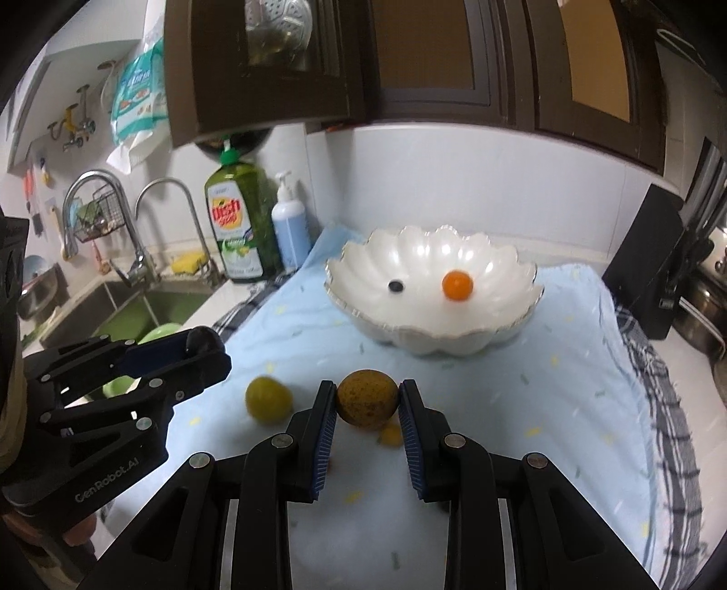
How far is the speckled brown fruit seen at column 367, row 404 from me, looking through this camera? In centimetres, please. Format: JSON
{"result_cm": 10}

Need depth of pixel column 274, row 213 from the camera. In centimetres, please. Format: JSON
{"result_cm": 45}

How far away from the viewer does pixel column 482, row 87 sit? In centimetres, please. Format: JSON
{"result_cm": 40}

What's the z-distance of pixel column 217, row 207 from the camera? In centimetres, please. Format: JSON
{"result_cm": 40}

